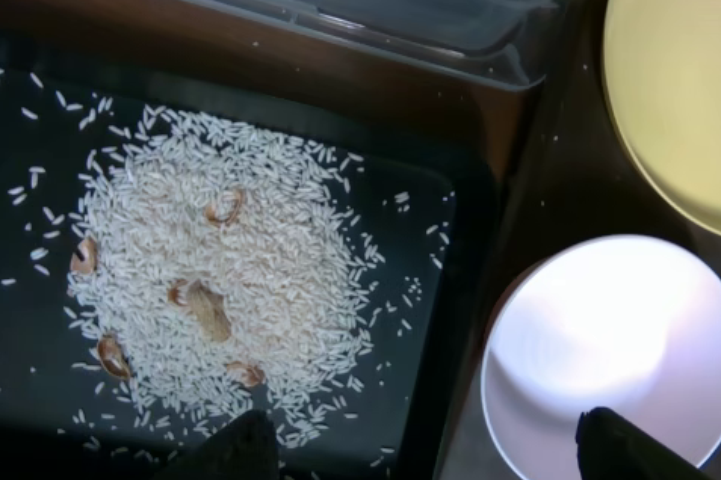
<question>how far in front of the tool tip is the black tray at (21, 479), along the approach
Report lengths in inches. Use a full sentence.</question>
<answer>The approach depth from the fingertips to the black tray at (21, 479) is about 3.3in.</answer>
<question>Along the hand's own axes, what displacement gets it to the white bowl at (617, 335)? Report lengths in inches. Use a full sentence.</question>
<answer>In the end effector's own frame, reaching the white bowl at (617, 335) takes a move of 3.9in to the right, 2.8in down and 5.4in forward.</answer>
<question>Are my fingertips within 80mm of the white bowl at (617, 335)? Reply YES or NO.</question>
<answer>NO.</answer>
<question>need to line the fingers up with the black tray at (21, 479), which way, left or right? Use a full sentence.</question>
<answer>To line up with the black tray at (21, 479), the gripper must shift left.</answer>
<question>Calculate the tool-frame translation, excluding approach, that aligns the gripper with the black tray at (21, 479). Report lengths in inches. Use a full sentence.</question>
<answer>Aligning the claw with the black tray at (21, 479) in the end effector's frame takes 7.2in to the left and 4.5in down.</answer>
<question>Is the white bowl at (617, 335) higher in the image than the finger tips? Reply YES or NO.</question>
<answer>YES.</answer>
